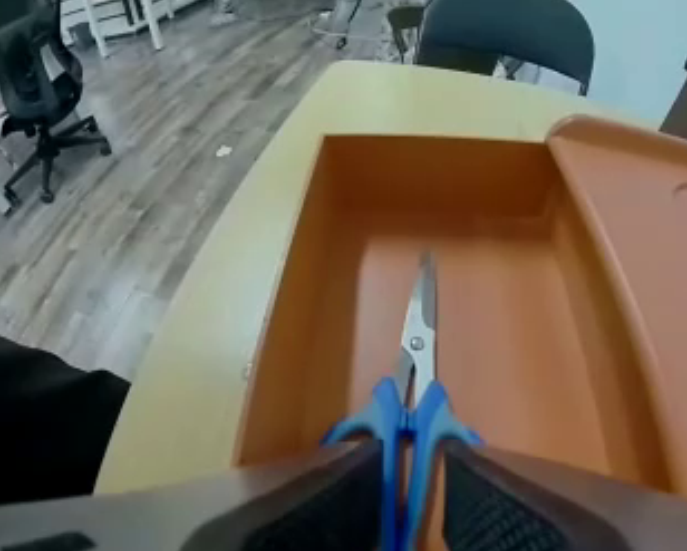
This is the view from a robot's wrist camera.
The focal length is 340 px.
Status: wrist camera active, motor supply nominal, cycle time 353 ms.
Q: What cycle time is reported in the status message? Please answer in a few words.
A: 353 ms
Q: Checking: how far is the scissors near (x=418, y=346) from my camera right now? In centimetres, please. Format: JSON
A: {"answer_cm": 15}
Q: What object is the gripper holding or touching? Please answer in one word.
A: Scissors
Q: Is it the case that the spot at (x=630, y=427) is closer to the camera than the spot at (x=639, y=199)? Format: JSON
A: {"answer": true}
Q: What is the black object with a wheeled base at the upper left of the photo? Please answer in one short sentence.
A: It is an office chair.
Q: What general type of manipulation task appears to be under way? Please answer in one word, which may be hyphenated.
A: Pick-and-place
